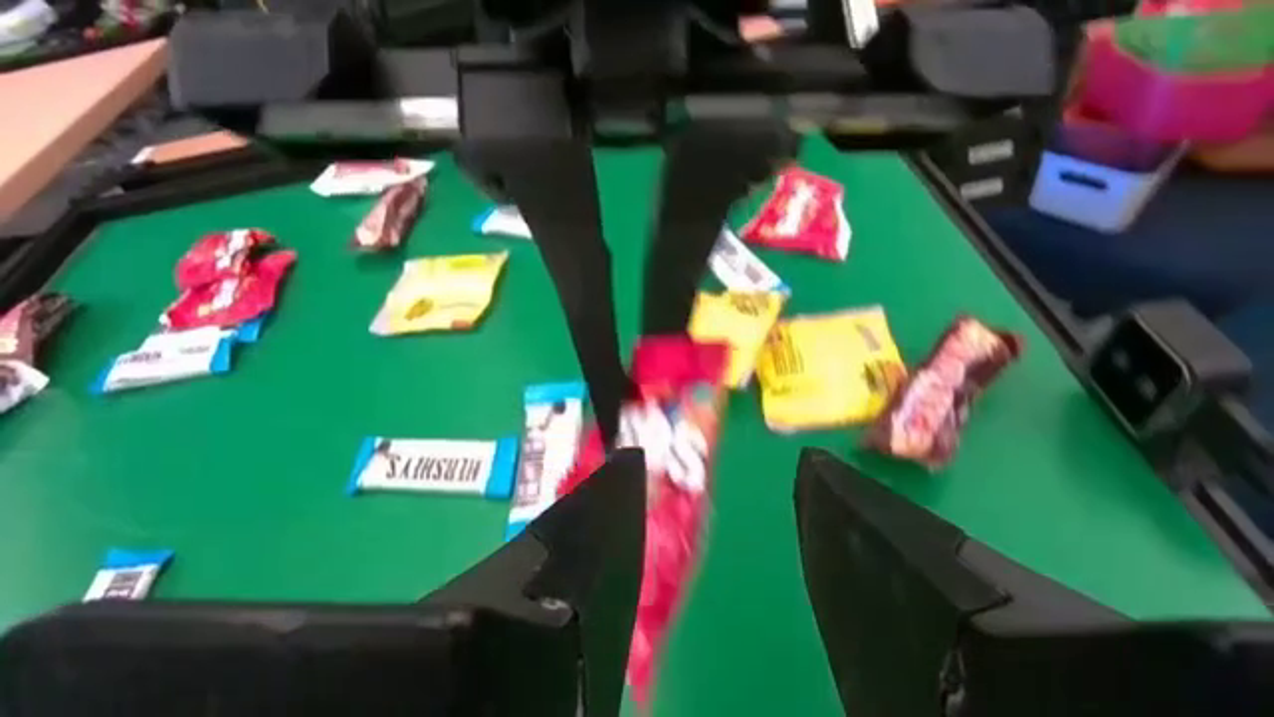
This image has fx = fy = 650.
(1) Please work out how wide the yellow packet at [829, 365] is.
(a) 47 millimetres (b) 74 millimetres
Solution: (b)
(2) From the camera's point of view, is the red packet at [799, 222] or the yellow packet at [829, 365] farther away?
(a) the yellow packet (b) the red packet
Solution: (b)
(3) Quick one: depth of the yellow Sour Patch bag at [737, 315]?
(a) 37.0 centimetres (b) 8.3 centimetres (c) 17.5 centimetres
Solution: (a)
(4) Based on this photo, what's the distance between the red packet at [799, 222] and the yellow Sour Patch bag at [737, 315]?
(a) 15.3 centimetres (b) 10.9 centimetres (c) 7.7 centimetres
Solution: (b)
